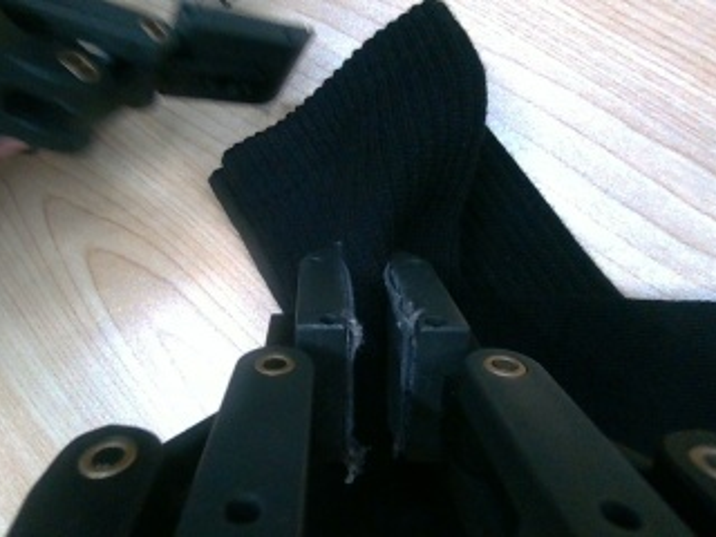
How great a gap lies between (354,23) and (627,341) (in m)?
0.12

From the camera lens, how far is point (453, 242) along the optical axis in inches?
4.31

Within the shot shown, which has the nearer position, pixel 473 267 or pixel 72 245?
pixel 473 267

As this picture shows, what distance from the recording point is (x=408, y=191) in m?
0.10

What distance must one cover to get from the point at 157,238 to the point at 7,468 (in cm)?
8.3

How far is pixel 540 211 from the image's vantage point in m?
0.11

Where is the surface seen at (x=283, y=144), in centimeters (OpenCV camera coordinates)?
(-2.0, -3.3, 12.8)

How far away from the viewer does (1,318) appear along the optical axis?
149mm

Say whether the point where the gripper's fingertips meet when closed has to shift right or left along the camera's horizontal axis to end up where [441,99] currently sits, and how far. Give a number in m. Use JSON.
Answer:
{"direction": "right", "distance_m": 0.019}

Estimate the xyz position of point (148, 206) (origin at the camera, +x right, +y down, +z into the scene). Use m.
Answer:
(-0.067, -0.020, 0.150)

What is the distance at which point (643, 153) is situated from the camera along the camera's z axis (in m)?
0.13

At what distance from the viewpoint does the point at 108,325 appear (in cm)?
14.3

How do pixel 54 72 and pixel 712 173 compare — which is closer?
pixel 54 72

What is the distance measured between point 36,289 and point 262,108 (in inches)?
3.72

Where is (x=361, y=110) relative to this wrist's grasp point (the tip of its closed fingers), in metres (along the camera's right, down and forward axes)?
(0.002, -0.044, 0.003)

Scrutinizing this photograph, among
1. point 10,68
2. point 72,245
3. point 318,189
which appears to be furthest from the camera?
point 72,245

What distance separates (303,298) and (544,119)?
9.3 cm

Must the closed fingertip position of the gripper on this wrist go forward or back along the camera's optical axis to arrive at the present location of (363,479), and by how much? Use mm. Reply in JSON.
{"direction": "back", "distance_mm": 20}

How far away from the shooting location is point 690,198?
0.13 m

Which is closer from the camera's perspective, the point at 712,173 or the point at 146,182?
the point at 712,173

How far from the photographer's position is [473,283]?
11.0 cm

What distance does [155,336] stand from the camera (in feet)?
0.46

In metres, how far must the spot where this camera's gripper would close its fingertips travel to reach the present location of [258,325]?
0.04

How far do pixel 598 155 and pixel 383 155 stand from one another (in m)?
0.06

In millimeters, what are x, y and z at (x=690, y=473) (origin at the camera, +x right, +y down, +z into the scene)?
(36, 22, 56)

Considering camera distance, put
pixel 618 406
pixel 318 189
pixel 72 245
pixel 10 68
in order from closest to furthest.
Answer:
pixel 10 68 < pixel 618 406 < pixel 318 189 < pixel 72 245

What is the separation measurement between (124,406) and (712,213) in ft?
0.54
